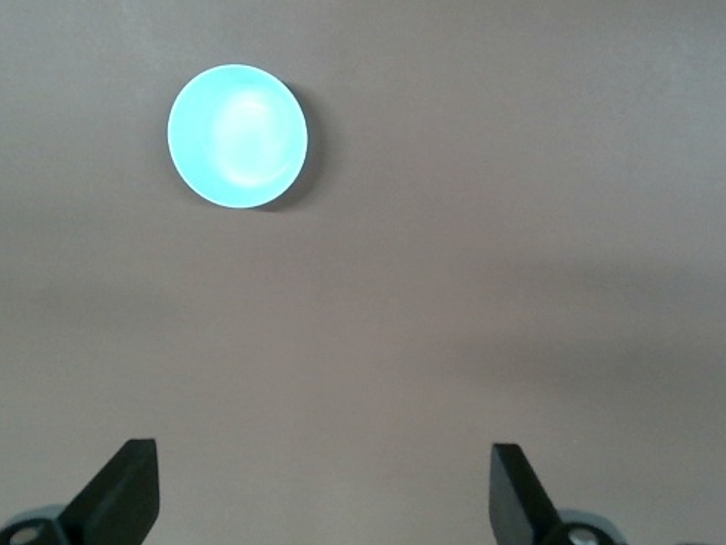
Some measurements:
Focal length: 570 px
Check: the spot at pixel (x=690, y=260) nearer than 400mm to camera? no
Check: the spot at pixel (x=437, y=301) nearer than 1000mm to camera? yes
Check: the spot at pixel (x=449, y=491) nearer than 270mm to camera? no
